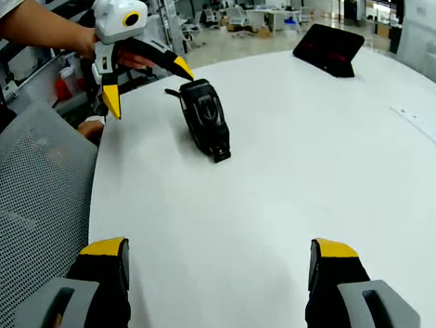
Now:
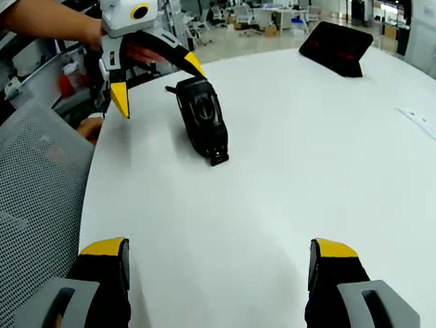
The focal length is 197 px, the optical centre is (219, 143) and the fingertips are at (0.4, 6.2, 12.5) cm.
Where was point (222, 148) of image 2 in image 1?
[225, 145]
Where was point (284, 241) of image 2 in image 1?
[282, 241]
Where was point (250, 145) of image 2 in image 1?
[250, 144]
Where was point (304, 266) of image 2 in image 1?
[303, 266]
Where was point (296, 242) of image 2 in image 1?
[294, 243]
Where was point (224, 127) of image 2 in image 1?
[225, 127]
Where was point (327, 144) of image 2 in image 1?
[323, 141]
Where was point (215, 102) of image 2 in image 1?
[217, 103]
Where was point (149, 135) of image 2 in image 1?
[152, 135]
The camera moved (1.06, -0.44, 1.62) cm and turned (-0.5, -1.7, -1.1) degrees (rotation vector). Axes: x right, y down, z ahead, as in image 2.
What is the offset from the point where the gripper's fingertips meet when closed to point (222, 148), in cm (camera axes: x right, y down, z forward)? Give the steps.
Same point in image 1: (225, 145)
Lens distortion: small
Without the rotation = (225, 145) rotated by (0.5, 1.7, 1.1) degrees = (231, 143)
Parallax in x = 231 - 222 = 9 px, too small to triangulate
Depth by eye: about 23.8 cm
Right of the camera = (x - centre x) * depth / focal length = (222 - 219) * 23.8 / 197 = 0.4 cm
Down from the camera = (y - centre y) * depth / focal length = (148 - 143) * 23.8 / 197 = 0.6 cm
From the fingertips = (right, down, depth) - fingertips = (0.4, 0.6, 23.8) - (0.4, 6.2, 12.5) = (0.0, -5.6, 11.3) cm
If I closed now, would that point be between the fingertips? no
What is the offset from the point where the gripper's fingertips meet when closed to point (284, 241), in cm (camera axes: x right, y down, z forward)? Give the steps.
Same point in image 1: (282, 241)
Lens distortion: too large to triangulate
Depth by eye: about 15.5 cm
Right of the camera: about 5.8 cm
Down from the camera: about 8.8 cm
From the fingertips = (right, down, depth) - fingertips = (5.8, 8.8, 15.5) - (0.4, 6.2, 12.5) = (5.4, 2.6, 3.0) cm
If I closed now, would that point be between the fingertips? no
